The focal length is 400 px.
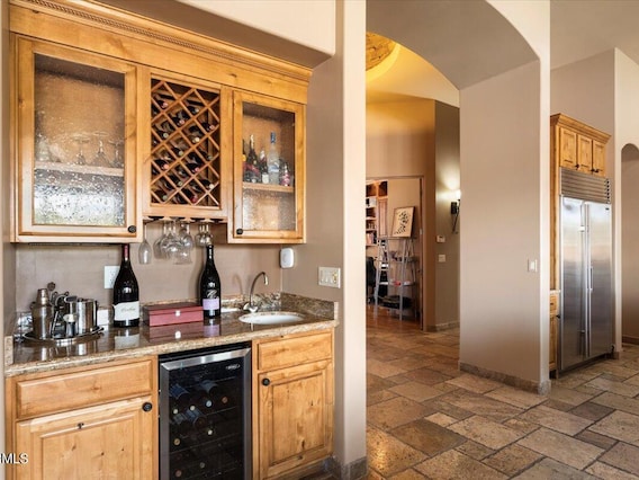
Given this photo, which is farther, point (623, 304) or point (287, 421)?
point (623, 304)

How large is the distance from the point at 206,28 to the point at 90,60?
0.59 metres

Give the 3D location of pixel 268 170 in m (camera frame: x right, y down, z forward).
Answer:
(-0.33, -0.44, 2.51)

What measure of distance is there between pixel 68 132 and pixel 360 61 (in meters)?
1.62

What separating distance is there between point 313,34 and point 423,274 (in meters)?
4.90

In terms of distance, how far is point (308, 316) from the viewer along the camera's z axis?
249 cm

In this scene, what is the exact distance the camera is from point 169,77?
207 cm

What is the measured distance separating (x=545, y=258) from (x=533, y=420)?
4.58ft

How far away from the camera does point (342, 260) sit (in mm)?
2277

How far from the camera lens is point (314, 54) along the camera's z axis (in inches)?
91.6

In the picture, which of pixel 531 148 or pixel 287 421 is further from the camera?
pixel 531 148

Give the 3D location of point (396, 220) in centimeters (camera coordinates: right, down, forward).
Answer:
(138, -35, 718)

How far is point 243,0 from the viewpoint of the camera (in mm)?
1998

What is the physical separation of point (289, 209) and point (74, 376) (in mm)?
1463

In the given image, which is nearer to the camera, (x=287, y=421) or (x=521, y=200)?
(x=287, y=421)

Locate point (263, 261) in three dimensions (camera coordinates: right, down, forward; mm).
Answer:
(-391, 153, 2753)

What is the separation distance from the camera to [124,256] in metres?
2.15

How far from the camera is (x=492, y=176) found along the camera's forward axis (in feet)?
13.1

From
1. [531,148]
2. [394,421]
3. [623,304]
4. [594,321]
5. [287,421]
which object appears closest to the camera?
[287,421]

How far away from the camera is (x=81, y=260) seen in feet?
6.87

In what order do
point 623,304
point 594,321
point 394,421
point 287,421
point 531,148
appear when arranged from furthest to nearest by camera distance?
point 623,304 > point 594,321 > point 531,148 > point 394,421 > point 287,421

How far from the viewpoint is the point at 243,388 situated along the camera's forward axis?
2000mm

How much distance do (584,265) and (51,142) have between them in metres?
4.89
